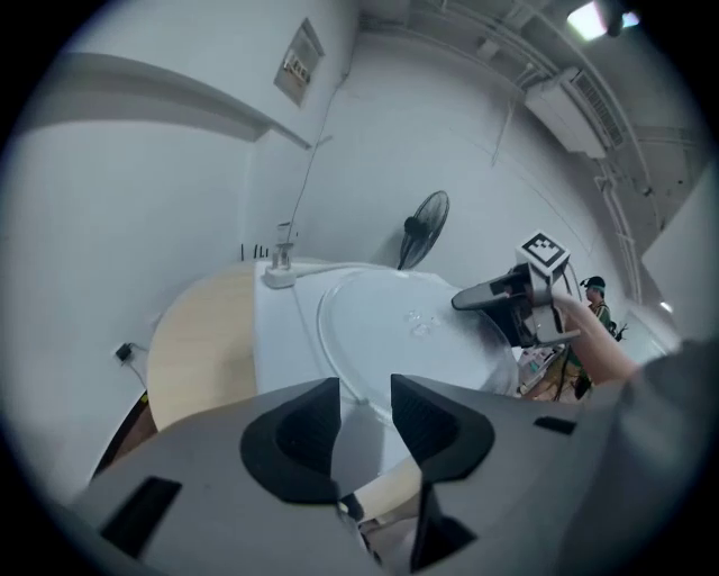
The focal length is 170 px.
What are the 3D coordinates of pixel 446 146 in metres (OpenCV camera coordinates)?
(0.838, -1.450, 1.282)

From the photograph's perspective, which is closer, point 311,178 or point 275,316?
point 275,316

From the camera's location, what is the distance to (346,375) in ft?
0.417

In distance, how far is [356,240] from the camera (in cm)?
180.6

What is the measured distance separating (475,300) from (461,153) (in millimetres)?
1989

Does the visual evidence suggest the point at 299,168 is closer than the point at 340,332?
No

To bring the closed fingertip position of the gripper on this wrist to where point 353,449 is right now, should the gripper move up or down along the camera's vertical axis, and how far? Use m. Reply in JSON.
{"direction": "down", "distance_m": 0.066}

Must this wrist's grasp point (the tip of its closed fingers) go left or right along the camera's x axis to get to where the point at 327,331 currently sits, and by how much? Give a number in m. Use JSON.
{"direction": "left", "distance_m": 0.042}

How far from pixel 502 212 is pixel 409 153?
125.1cm

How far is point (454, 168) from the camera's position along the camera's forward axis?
137.8 centimetres

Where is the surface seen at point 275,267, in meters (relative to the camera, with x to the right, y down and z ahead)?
(-0.102, -0.029, 0.185)

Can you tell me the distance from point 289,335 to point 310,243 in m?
1.873

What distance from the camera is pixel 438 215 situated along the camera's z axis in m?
1.456

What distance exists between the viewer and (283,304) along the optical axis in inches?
6.71

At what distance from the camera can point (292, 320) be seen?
15.8cm

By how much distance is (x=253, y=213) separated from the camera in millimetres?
1117

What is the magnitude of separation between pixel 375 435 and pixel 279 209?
67.49 inches

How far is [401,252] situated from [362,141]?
1206mm

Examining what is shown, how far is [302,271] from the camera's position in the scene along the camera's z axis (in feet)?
0.723

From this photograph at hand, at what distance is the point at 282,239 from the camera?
5.205ft

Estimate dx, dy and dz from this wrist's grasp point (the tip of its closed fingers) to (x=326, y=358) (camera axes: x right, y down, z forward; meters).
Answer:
(-0.039, 0.003, 0.026)

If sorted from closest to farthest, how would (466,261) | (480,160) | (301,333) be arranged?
1. (301,333)
2. (480,160)
3. (466,261)

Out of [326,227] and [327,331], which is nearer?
[327,331]

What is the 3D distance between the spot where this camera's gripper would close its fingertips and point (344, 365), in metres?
0.036

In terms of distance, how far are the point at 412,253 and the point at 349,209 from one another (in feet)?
2.622

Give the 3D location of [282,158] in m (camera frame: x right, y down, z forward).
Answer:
(-0.642, -1.074, 1.076)

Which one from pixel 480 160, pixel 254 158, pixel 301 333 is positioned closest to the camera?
pixel 301 333
